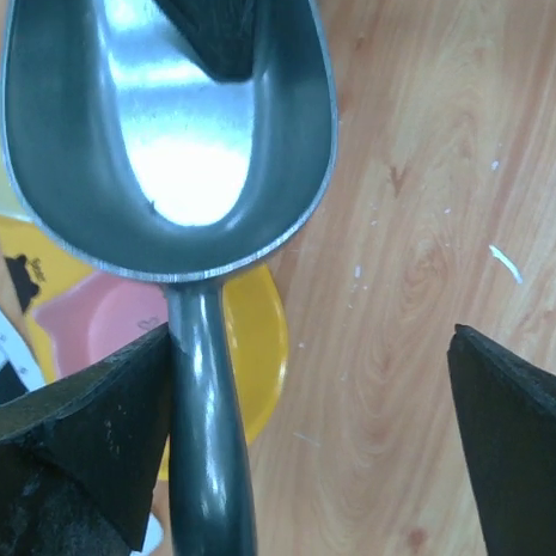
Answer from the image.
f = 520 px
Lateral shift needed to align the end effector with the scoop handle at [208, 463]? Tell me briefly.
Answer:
Roughly 0.025 meters to the left.
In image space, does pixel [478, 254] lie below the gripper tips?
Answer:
No.
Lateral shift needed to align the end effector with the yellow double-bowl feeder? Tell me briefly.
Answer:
Roughly 0.178 meters to the left.
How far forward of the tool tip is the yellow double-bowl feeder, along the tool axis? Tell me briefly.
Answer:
About 0.149 meters.
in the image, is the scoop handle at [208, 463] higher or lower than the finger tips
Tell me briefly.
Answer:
The scoop handle at [208, 463] is lower in the image.
